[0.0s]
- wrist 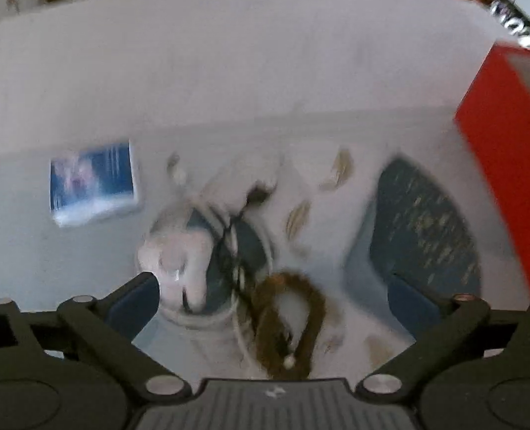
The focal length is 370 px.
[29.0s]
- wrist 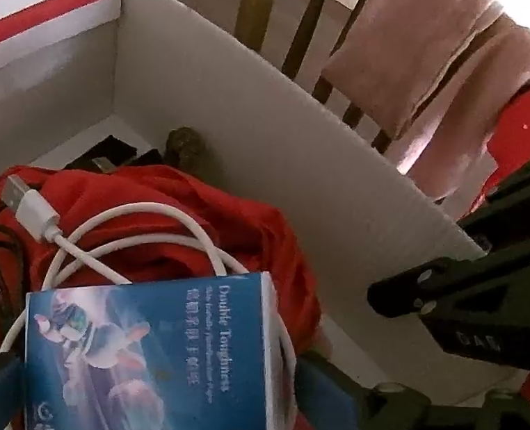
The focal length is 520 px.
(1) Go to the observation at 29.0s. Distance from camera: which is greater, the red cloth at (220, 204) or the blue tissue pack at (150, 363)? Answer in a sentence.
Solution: For the red cloth at (220, 204) versus the blue tissue pack at (150, 363), the deeper object is the red cloth.
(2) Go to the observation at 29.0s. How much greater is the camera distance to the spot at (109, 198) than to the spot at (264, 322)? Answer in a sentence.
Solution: Compared with the spot at (264, 322), the spot at (109, 198) is farther from the lens by 56 mm.
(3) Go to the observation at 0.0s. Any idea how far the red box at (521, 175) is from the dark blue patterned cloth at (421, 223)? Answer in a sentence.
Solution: The actual distance between the red box at (521, 175) and the dark blue patterned cloth at (421, 223) is close to 102 mm.
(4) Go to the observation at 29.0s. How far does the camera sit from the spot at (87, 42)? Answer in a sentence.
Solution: The spot at (87, 42) lies at roughly 267 mm from the camera.
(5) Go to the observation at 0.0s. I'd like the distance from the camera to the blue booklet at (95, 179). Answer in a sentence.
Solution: The blue booklet at (95, 179) lies at roughly 272 mm from the camera.
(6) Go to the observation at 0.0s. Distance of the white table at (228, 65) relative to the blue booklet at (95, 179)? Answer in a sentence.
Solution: The white table at (228, 65) lies at a distance from the blue booklet at (95, 179) of about 196 mm.
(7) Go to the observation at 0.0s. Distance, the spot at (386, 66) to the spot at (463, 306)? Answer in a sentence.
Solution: Between the spot at (386, 66) and the spot at (463, 306), the distance is 376 mm.
